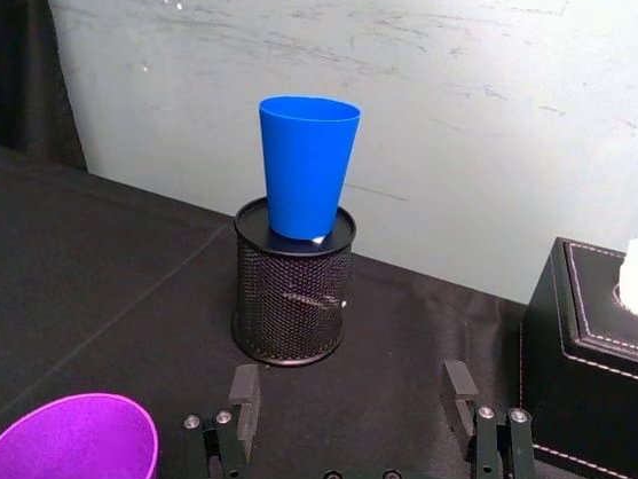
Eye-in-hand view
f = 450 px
[request] What's the as-the-crow-flies distance from the surface at (457, 347) to the surface at (127, 214)? Roughly is fine.
[reply] Approx. 14 in
[request] If you measured from the camera, would the surface at (377, 177) or the surface at (330, 156) be closer?
[reply] The surface at (330, 156)
[request] How far off is the surface at (457, 347) from whoever took this picture? Roughly is fine.
[reply] Approx. 14 in
[request] Please tell me the depth of the surface at (290, 269) as seen from the camera. Roughly is fine.
[reply] Approx. 11 in
[request] Less than 47 in between the lens and the surface at (127, 214)? (yes/no)
[reply] Yes
[request] Find the depth of the surface at (605, 46). Roughly is fine.
[reply] Approx. 20 in
[request] What's the distance from my viewpoint to the surface at (325, 335)? Roughly is fine.
[reply] Approx. 13 in
